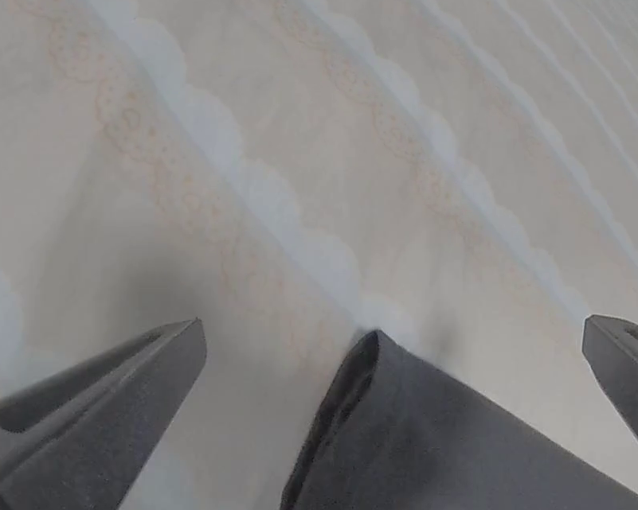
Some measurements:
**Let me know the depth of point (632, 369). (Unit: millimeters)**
From the viewpoint of this photo, point (632, 369) is 72 millimeters away.

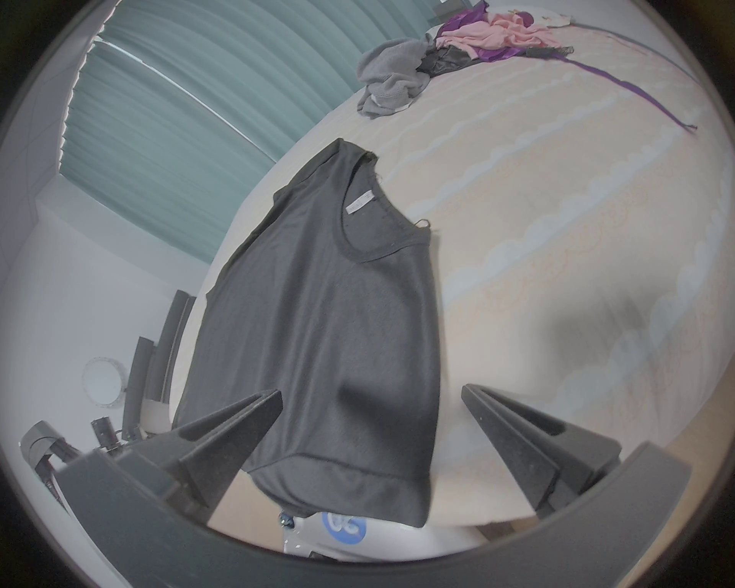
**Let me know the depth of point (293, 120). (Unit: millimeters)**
From the viewpoint of this photo, point (293, 120) is 1107 millimeters away.

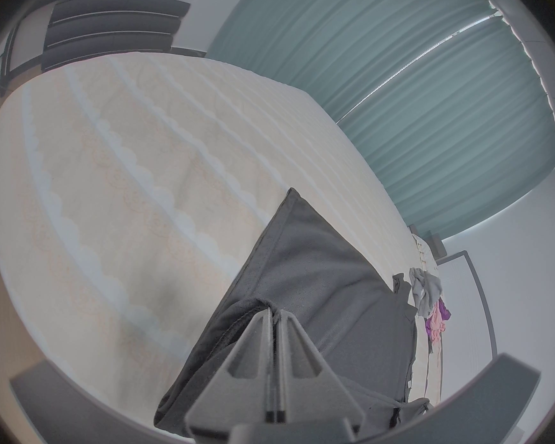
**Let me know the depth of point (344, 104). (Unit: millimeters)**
From the viewpoint of this photo, point (344, 104) is 1230 millimeters away.

